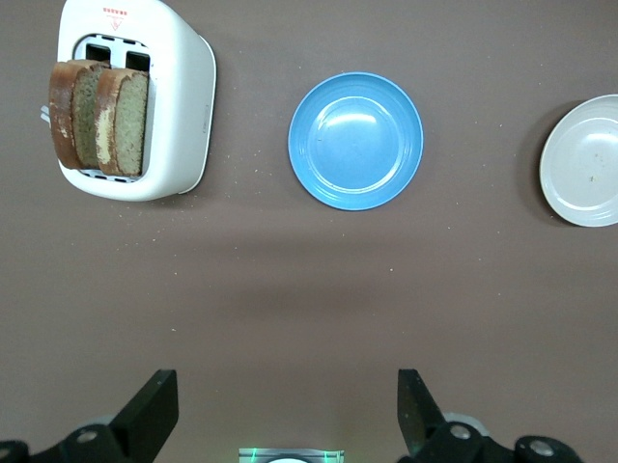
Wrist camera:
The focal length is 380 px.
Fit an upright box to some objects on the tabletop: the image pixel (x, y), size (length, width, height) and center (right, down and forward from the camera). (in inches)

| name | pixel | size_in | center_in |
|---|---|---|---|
| blue plate | [355, 140] | [7.6, 7.6, 0.8] | [2.7, -5.2, 22.2] |

